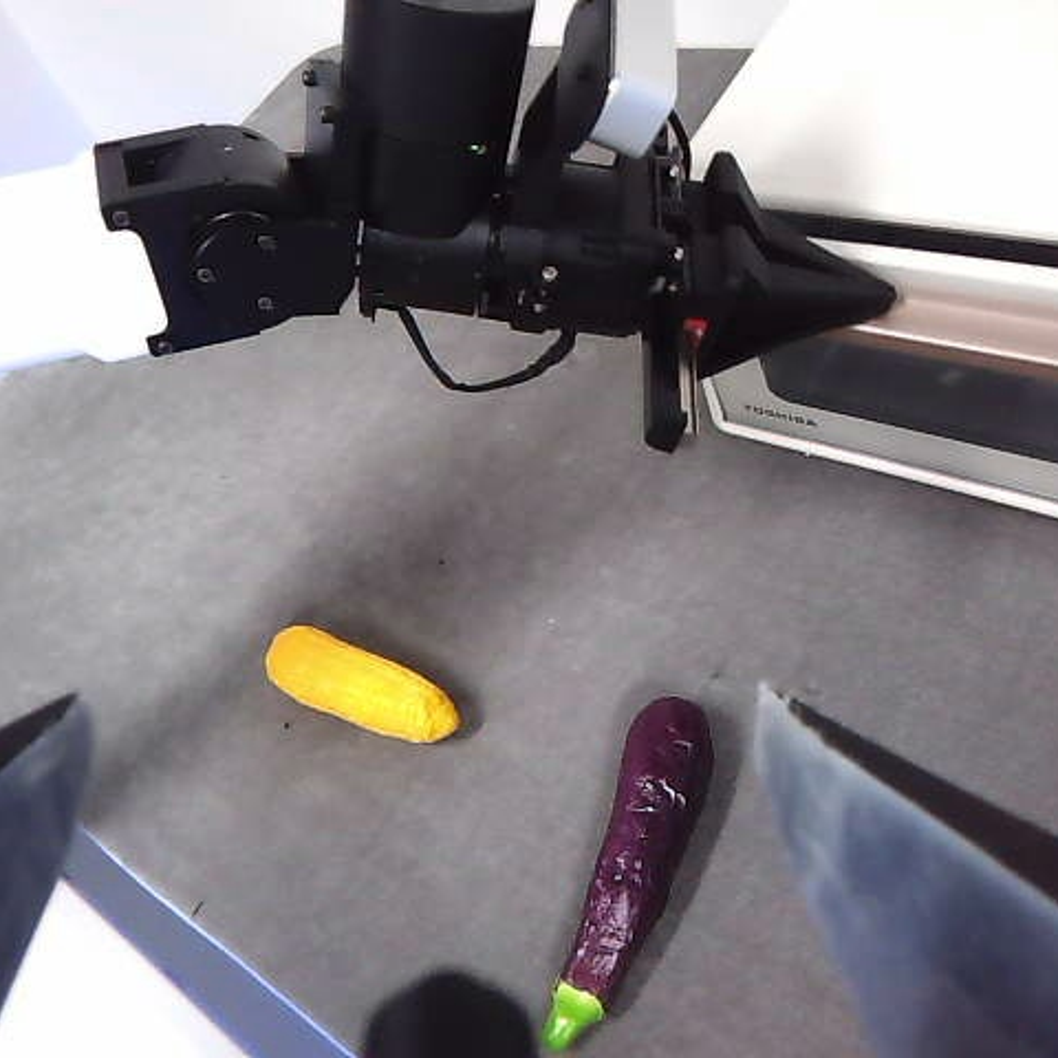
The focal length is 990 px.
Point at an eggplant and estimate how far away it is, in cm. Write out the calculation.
Pixel: (666, 765)
Endpoints: (596, 867), (668, 888)
Apparent span = √((668 − 596)² + (888 − 867)²) = 75 px
Actual span ≈ 3.3 cm
Depth = focal length × actual span / apparent span = 990 × 3.3 / 75 = 43.6 cm
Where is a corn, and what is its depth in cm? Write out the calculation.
Pixel: (327, 673)
Endpoints: (348, 721), (377, 655)
Apparent span = √((377 − 348)² + (721 − 655)²) = 72 px
Actual span ≈ 4.1 cm
Depth = focal length × actual span / apparent span = 990 × 4.1 / 72 = 56.4 cm
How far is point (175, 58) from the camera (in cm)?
125.8
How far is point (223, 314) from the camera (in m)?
0.349
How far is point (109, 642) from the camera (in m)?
0.704
